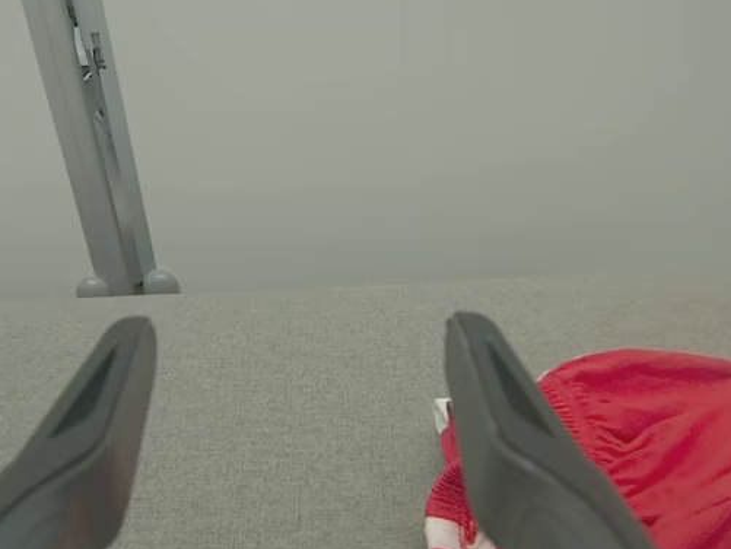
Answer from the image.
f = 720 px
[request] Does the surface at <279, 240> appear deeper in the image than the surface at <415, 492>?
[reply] Yes.
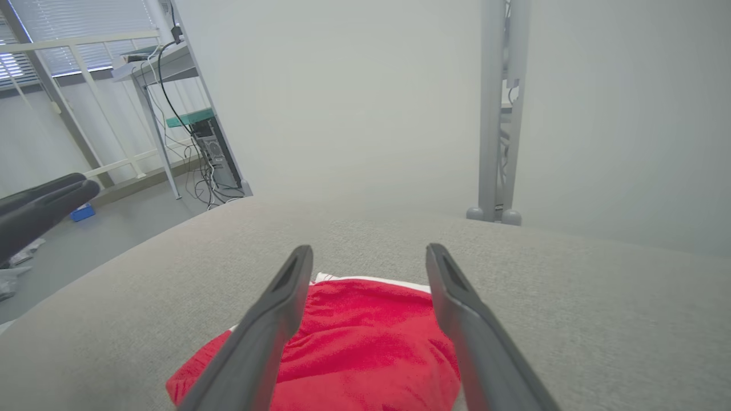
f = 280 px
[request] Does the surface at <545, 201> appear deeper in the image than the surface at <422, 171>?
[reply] No.
